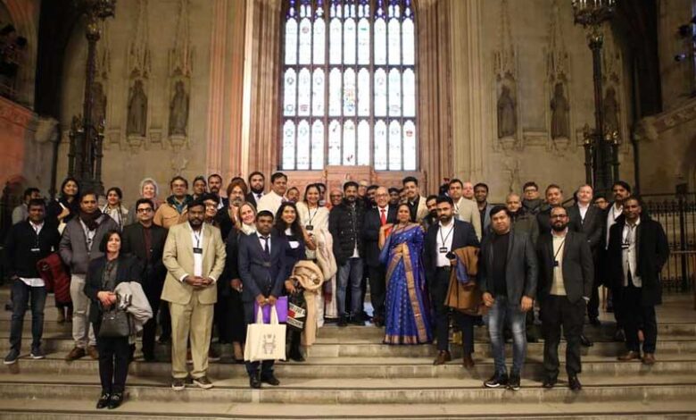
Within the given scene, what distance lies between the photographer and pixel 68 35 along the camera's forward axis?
1811cm

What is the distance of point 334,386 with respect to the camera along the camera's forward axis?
18.1ft

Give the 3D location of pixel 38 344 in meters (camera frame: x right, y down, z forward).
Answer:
(-3.38, 1.47, 6.01)

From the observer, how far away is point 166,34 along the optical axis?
17.1 meters

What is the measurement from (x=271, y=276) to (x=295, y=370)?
1.13 m

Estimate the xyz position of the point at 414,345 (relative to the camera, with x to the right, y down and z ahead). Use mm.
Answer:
(769, 1563, 6348)

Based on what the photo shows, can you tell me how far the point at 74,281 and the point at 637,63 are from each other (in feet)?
57.1

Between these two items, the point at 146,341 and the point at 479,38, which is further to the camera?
the point at 479,38

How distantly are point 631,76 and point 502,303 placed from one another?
1496 centimetres

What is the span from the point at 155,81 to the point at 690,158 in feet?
51.6

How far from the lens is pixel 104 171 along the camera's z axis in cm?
1677

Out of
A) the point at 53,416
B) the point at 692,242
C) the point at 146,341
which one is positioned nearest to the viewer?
the point at 53,416

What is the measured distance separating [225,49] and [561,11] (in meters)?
10.5

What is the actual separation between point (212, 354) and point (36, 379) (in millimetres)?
1776

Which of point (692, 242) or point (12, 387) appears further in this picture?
point (692, 242)

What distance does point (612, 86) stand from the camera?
56.3ft

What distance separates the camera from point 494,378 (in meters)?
5.49

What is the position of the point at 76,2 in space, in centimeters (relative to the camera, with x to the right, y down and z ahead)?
(-500, -382, 1010)

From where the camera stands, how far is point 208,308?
548cm

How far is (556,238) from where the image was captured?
5582mm

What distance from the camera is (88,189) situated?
29.1 ft

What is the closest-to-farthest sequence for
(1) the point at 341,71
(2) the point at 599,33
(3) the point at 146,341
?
(3) the point at 146,341 < (2) the point at 599,33 < (1) the point at 341,71

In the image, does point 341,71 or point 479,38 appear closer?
point 479,38
